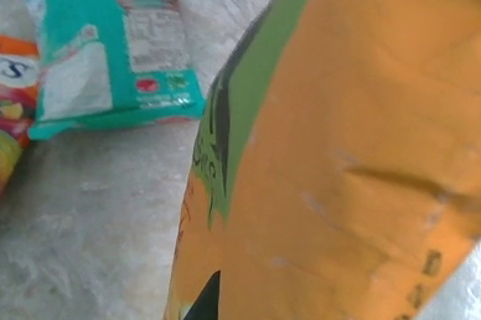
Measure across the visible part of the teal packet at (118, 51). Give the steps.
True span: about 12.3 cm
Edge pixels: (40, 63), (186, 42)
Apparent span = sqrt((186 - 40)^2 + (63 - 42)^2) = 148 px
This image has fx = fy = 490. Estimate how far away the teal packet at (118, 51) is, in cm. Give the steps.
Distance from the camera = focal length * true span / apparent span = 490 * 12.3 / 148 = 40.7 cm
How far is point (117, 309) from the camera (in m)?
0.339
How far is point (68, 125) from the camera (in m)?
0.363
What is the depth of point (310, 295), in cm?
6.4
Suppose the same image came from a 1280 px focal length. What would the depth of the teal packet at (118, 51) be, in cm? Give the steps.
Distance from the camera = focal length * true span / apparent span = 1280 * 12.3 / 148 = 106.4 cm
